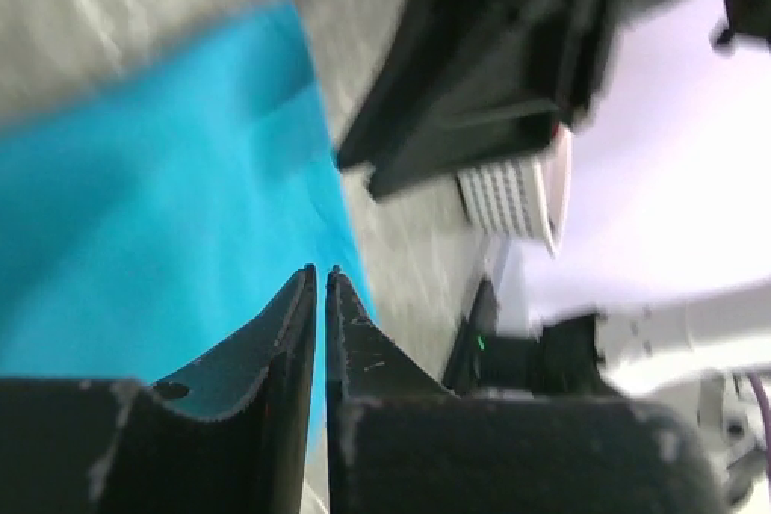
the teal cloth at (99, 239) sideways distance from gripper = Left: 7.4 centimeters
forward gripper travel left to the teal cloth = 3.3 centimeters
